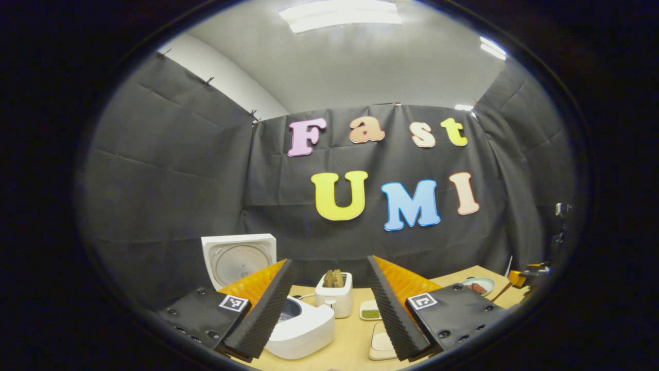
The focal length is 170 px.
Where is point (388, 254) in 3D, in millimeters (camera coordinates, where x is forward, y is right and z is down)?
(855, 346, 444)

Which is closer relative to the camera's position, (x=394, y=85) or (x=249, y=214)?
(x=249, y=214)

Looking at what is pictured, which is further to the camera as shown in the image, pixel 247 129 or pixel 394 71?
pixel 394 71

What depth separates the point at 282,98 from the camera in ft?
8.498

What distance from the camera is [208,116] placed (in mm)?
804

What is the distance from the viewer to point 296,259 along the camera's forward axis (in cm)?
95.7

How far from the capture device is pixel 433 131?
954 mm

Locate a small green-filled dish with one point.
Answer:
(370, 313)

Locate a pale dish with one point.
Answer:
[383, 342]

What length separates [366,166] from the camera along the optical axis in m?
1.023

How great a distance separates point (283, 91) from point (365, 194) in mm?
2689

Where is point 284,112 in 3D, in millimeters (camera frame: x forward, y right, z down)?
(2953, -939, -1752)

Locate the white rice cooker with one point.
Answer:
[304, 330]

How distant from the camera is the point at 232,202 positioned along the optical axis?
1030 millimetres

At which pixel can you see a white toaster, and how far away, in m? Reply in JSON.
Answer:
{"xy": [334, 293], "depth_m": 0.488}

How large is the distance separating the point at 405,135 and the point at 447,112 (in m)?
0.507

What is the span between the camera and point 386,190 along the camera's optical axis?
3.102ft

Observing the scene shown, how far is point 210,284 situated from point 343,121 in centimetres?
160.2

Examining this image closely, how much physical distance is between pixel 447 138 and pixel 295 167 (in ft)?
3.705

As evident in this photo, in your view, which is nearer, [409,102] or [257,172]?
[257,172]

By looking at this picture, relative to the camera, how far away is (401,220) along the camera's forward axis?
89.3 centimetres
